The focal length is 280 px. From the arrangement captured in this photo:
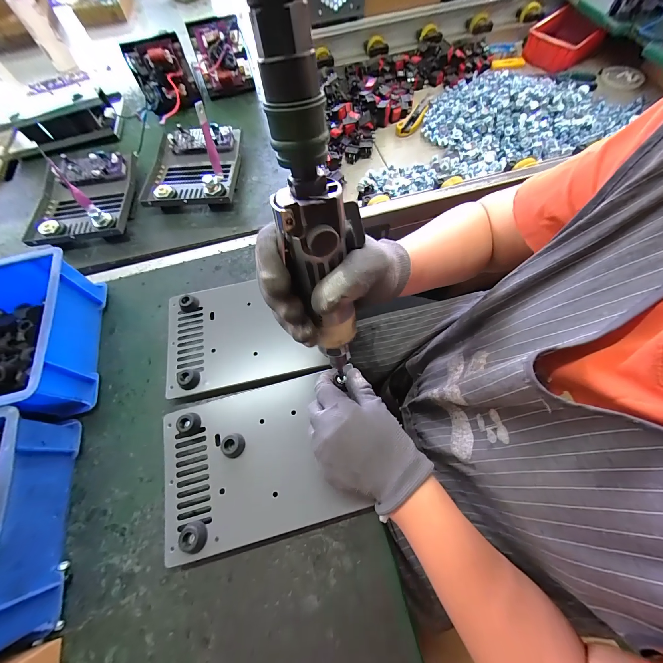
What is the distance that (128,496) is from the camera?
313 mm

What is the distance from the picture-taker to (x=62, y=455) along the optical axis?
0.317 m

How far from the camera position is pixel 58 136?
1.852 feet

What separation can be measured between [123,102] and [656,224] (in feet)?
2.950

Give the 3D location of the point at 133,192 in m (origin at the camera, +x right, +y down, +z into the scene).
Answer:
(-0.344, -0.242, 0.490)

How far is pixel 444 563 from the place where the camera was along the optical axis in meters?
0.222

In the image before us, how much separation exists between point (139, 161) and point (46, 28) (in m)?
0.448

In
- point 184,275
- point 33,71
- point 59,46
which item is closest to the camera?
point 184,275

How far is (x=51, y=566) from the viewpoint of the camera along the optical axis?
11.09 inches

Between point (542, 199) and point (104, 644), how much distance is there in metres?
0.577

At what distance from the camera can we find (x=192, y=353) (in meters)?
0.366

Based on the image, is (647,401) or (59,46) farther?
(59,46)

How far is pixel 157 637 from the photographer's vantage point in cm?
26.3

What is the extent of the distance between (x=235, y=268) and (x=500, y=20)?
1018 millimetres

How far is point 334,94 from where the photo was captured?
0.680 m

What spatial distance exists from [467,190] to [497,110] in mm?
327

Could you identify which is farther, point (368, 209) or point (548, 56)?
point (548, 56)

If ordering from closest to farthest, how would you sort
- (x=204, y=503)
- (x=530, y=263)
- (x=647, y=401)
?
(x=647, y=401) < (x=530, y=263) < (x=204, y=503)

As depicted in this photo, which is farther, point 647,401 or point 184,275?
point 184,275

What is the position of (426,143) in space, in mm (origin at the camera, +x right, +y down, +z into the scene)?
(219, -431, 649)

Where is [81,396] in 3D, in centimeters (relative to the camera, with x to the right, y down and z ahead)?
(-30.3, 7.8, 34.3)

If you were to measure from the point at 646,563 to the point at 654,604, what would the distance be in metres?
0.018

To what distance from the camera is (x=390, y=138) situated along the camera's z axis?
66.6 centimetres
